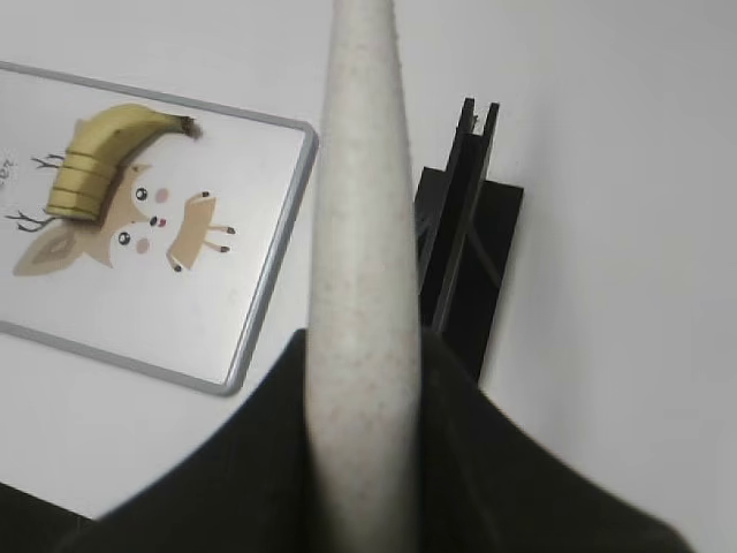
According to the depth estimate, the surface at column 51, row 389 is 438 millimeters from the camera.
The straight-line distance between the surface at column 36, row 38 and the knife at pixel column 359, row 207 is 558 millimeters.
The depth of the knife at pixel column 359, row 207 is 99 millimeters.
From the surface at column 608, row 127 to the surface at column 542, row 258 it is 116 millimeters.
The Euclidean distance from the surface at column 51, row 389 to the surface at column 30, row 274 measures 95 millimeters.
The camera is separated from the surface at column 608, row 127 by 437 millimeters.
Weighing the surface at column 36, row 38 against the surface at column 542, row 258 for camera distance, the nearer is the surface at column 542, row 258.
